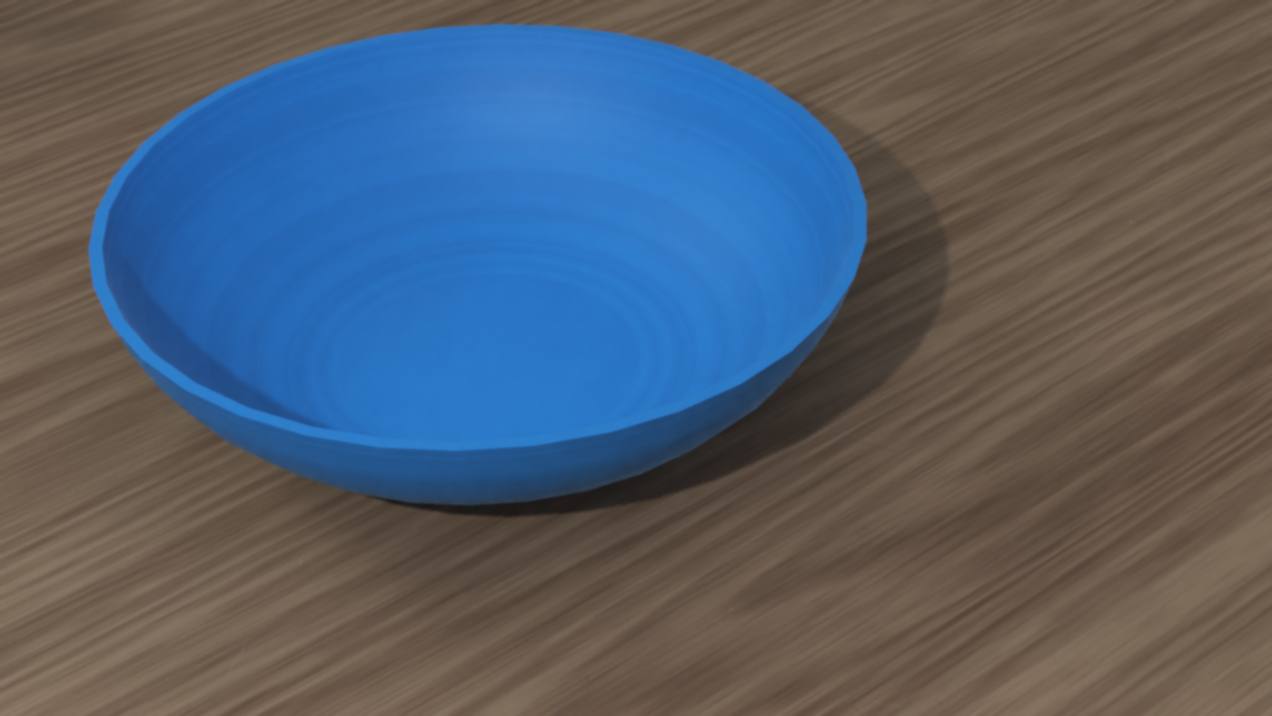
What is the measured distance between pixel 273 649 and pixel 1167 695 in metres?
0.19

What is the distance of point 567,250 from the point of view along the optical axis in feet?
1.87

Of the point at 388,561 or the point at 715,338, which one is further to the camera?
the point at 715,338

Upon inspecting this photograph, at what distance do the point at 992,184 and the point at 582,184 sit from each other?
117mm

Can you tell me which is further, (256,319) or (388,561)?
(256,319)

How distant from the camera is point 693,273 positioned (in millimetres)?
551

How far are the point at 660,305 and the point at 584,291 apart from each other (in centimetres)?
2.1

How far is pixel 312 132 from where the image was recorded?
1.864 feet

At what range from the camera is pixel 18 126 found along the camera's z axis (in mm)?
634

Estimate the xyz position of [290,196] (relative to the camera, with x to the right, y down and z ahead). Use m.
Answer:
(-0.090, -0.042, 0.562)

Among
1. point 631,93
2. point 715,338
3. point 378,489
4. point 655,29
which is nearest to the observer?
point 378,489

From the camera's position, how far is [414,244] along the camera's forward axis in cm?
56.9

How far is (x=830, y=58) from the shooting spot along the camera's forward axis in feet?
2.17

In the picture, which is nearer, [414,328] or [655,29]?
[414,328]

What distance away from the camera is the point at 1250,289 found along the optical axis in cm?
56.0

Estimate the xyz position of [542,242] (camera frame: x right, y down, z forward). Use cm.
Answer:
(-2.5, -3.1, 57.2)

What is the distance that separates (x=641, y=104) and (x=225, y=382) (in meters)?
0.14

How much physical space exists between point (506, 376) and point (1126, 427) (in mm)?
149

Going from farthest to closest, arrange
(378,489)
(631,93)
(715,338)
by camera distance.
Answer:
(631,93), (715,338), (378,489)

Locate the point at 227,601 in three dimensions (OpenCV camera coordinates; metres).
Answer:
(-0.089, 0.053, 0.470)

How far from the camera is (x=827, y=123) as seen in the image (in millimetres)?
630

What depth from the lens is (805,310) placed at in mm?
509

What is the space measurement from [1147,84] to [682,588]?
0.26 metres
